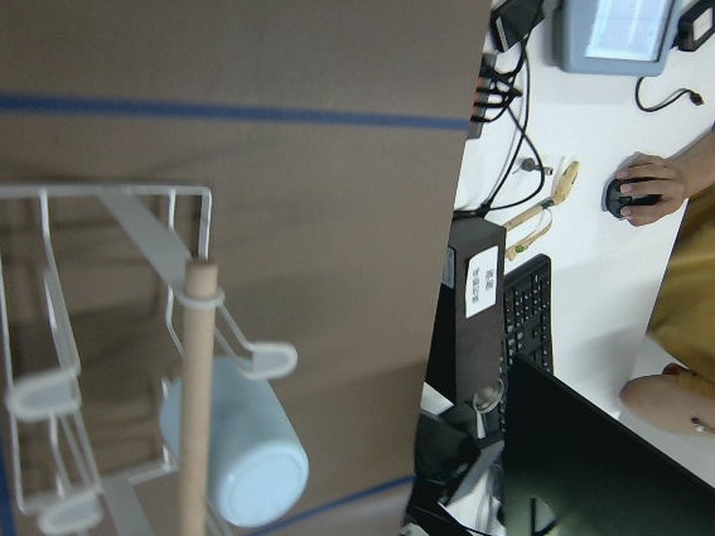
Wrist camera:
The range from the camera to the spot at pixel <20, 56> is 32.6 centimeters.
The spot at pixel <392, 187> is more remote from the camera than the spot at pixel <226, 459> by 20.1 centimeters.
In the real scene, the spot at pixel <502, 423> and the spot at pixel <20, 56> are separated by 77.4 centimeters, point to point.
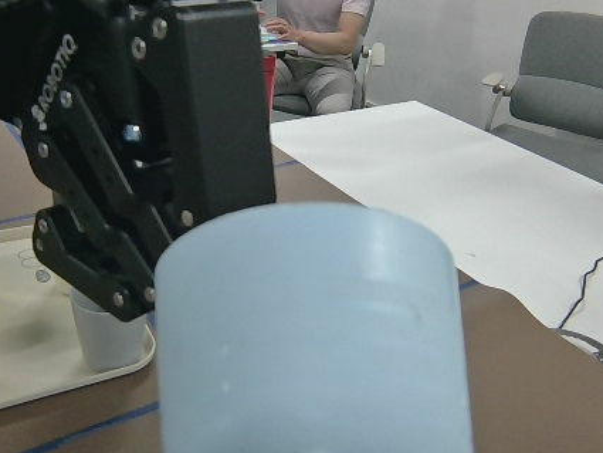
The range from the camera to the spot at pixel <175, 323> is 13.9 centimeters.
The spot at pixel <122, 394> is more remote from the camera than the spot at pixel <342, 290> by 49.4 centimeters.
In the real scene, the spot at pixel <420, 450> and the spot at pixel <342, 290> are separated by 3.2 centimeters, point to point.
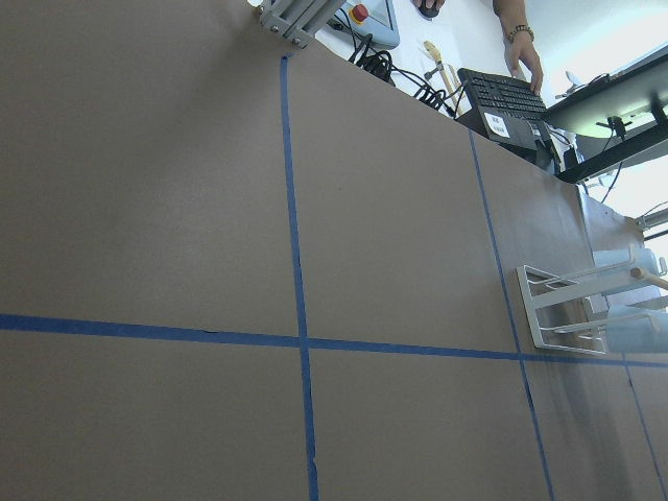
The range from the camera to the spot at pixel <395, 253> is 59.5 centimeters.
In the real scene, the spot at pixel <541, 145> and the spot at pixel <474, 126> are separated by 34.7 centimeters, point to point.
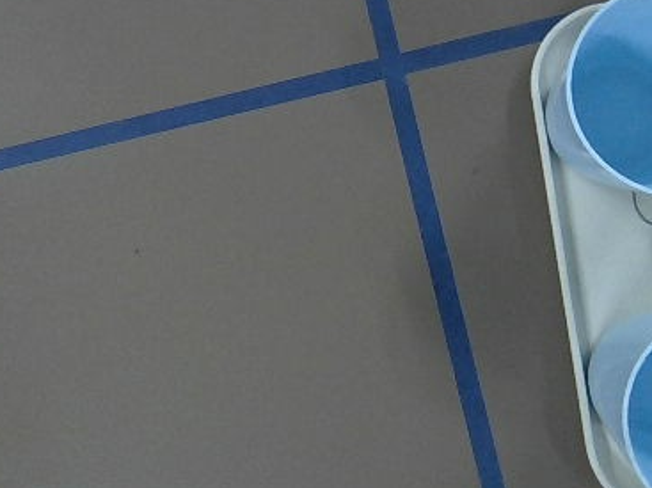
The range from the camera to the spot at pixel <581, 93> is 36.4 centimeters.
In the real scene, the spot at pixel <320, 325> and the spot at pixel <581, 93> are separated by 15.4 centimeters, point to point.
